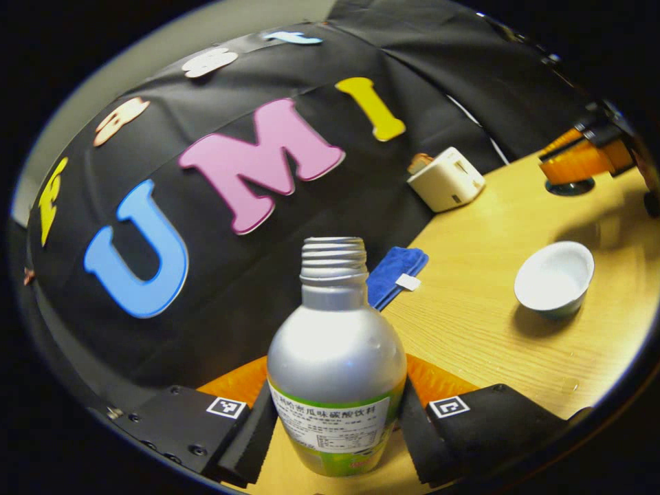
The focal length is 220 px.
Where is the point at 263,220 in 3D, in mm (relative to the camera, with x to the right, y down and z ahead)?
(-138, -64, 441)

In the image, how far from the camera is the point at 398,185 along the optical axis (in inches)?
22.34

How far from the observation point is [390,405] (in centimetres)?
7.0

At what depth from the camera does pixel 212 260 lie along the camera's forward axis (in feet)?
1.37

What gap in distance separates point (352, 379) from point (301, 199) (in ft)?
1.48

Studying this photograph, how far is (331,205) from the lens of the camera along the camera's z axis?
1.645 feet

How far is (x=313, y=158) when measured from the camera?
0.47m

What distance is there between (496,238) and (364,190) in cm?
33.5

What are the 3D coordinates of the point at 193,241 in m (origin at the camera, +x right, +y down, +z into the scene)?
(-0.291, -0.015, 0.405)

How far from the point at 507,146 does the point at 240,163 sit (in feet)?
2.58

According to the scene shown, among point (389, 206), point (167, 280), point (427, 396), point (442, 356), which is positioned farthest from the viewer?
point (389, 206)

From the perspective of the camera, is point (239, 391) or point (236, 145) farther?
point (236, 145)

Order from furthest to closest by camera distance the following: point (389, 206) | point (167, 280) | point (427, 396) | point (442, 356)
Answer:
point (389, 206), point (167, 280), point (442, 356), point (427, 396)

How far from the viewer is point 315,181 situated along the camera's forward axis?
483 mm

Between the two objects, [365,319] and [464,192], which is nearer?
[365,319]

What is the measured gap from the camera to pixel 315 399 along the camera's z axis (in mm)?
65

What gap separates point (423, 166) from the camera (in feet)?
1.84

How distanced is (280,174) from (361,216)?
224 mm

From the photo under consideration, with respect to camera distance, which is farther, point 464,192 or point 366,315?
point 464,192

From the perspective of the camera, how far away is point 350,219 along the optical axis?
521 millimetres

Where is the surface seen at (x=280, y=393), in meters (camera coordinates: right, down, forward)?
(-0.022, 0.070, 0.072)

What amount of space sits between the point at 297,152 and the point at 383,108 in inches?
13.49

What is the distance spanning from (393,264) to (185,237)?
491 mm
